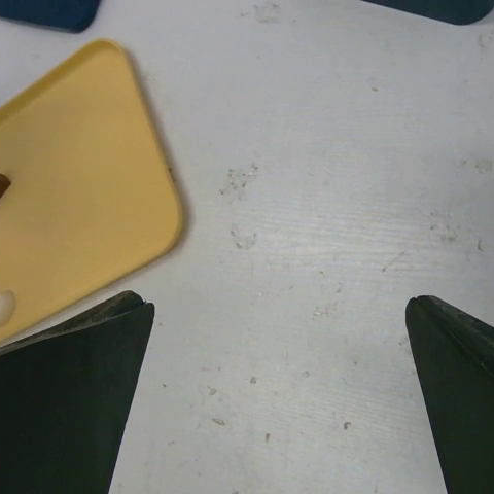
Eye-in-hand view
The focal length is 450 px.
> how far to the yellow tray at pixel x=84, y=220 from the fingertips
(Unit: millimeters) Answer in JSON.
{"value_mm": 323}
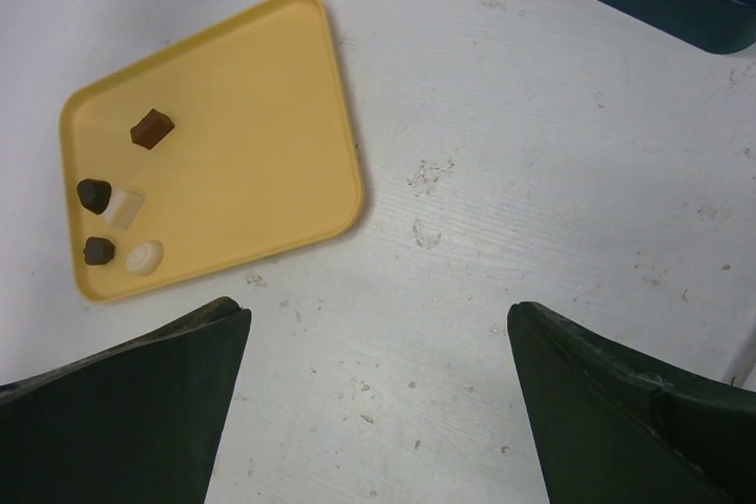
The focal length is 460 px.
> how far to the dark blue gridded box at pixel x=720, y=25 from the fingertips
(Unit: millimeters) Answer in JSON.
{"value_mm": 282}
